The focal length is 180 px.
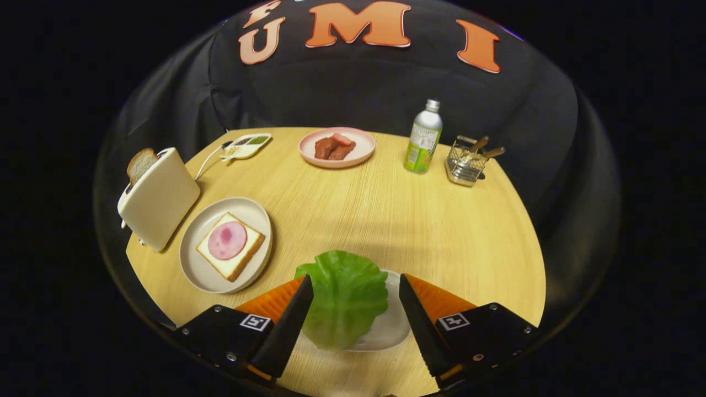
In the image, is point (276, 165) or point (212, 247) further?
point (276, 165)

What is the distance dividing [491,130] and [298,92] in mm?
748

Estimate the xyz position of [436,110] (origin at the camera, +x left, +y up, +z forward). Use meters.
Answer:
(-0.151, 0.211, 0.281)

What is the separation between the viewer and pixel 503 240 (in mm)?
263

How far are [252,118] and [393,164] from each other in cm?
86.0

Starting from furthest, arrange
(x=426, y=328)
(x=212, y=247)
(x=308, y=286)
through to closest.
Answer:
1. (x=212, y=247)
2. (x=308, y=286)
3. (x=426, y=328)

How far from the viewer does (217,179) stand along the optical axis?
1.233 feet

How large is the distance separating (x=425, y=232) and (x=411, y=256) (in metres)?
0.055

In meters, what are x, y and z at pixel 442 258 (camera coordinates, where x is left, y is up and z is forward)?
(-0.129, -0.093, 0.246)

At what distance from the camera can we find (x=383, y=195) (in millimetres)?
339

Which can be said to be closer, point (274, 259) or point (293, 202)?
point (274, 259)

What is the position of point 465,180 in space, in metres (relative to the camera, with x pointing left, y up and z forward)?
(-0.242, 0.065, 0.357)

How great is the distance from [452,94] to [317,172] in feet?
1.667

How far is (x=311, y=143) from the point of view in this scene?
1.556 feet

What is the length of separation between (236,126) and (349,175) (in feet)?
3.149

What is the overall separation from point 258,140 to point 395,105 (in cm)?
47.3

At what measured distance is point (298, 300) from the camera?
10.2cm

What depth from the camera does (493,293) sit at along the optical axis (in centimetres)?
19.1

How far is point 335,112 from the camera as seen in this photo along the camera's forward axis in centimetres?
60.0

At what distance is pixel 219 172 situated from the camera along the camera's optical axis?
399 millimetres

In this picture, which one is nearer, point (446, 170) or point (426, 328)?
point (426, 328)

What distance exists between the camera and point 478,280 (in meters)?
0.212

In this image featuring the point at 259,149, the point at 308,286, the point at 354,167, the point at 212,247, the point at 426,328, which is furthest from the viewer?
the point at 259,149
